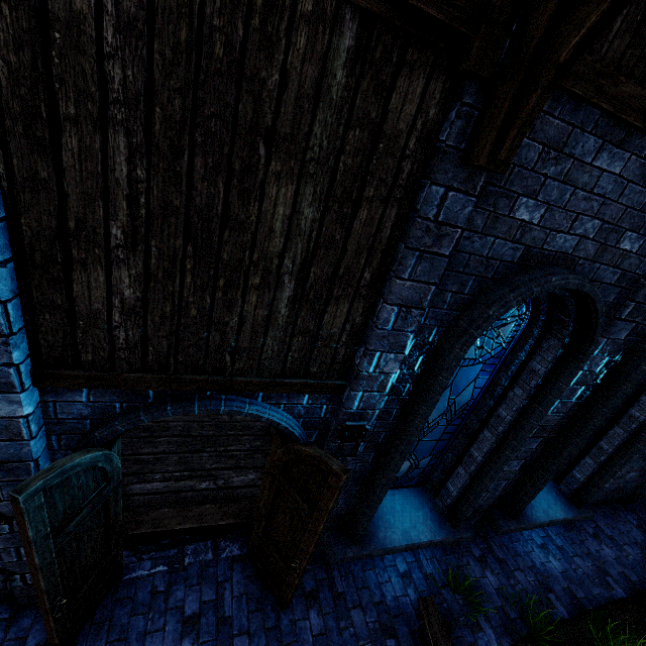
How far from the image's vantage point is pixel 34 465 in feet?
8.71

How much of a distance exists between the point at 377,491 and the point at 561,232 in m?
3.42

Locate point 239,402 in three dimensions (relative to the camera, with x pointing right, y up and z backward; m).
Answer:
(-0.78, -0.74, -3.02)

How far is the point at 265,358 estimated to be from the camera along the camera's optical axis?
2877 millimetres

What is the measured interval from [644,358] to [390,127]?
14.6 feet

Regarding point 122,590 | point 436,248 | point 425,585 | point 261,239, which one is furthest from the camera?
point 425,585

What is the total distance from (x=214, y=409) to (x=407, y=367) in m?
1.91

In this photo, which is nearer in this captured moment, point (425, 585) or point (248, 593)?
point (248, 593)

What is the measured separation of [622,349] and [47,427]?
6357mm

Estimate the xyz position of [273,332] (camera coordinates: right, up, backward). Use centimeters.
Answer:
(-43, -8, -276)

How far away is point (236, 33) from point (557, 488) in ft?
27.5

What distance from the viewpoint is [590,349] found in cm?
350

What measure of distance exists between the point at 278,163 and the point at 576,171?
7.98 ft

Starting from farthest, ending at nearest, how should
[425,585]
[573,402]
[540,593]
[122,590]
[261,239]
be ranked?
[540,593] → [425,585] → [573,402] → [122,590] → [261,239]

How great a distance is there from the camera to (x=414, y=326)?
2.95 metres

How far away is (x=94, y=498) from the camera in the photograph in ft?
9.54

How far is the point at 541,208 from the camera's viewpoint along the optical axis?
108 inches

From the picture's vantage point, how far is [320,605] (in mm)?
4250

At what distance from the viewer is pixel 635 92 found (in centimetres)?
235

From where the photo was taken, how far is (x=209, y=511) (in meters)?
4.81

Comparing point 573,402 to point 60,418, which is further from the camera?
point 573,402

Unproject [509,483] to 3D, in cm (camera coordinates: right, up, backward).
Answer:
(309, -268, -537)

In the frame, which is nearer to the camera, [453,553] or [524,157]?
[524,157]
